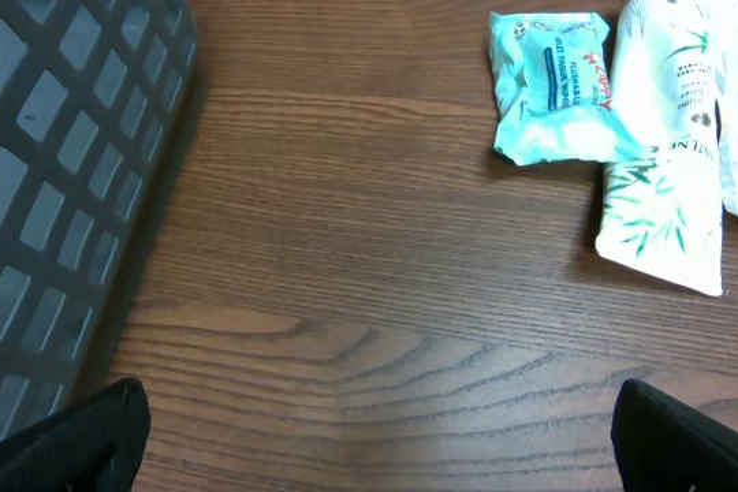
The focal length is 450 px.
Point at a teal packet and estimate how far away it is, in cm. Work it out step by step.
Position in the image: (558, 122)
Edges: (495, 89), (608, 84)
Size in pixels = √((608 - 495)² + (89 - 84)²) = 113 px
Actual size ≈ 6.8 cm
Distance from the camera = focal length × actual size / size in pixels = 450 × 6.8 / 113 = 27.1 cm
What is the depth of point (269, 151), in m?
0.299
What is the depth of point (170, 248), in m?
0.277
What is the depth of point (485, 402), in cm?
22.3
